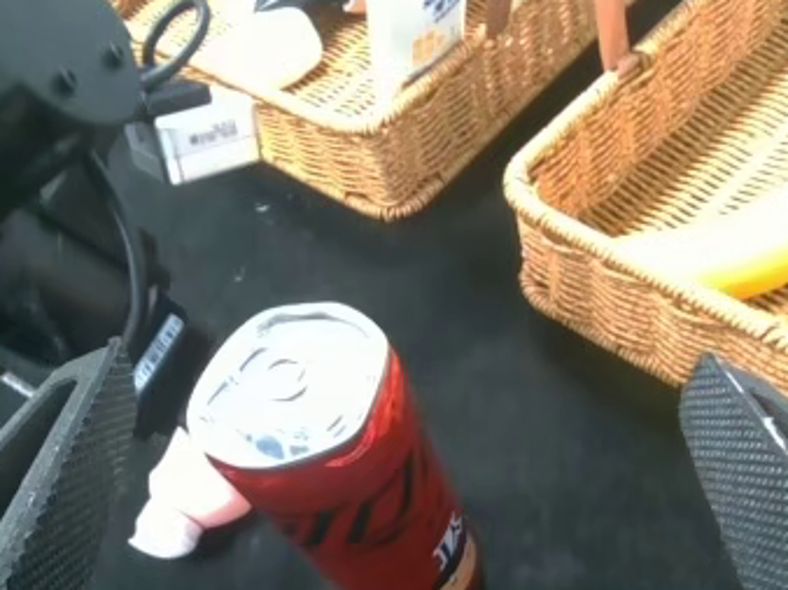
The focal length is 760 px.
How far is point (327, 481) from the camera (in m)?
0.20
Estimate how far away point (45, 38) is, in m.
0.21
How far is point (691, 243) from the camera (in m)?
0.32
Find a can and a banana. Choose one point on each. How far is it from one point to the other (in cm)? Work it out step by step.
Can: pixel (301, 413), depth ≈ 19.6 cm
Banana: pixel (747, 250), depth ≈ 30.9 cm
Difference across the image ≈ 18.8 cm
Depth difference = 30.9 - 19.6 = 11.3 cm
Distance = sqrt(difference across the image^2 + depth difference^2) = sqrt(18.8^2 + 11.3^2) = 21.9 cm
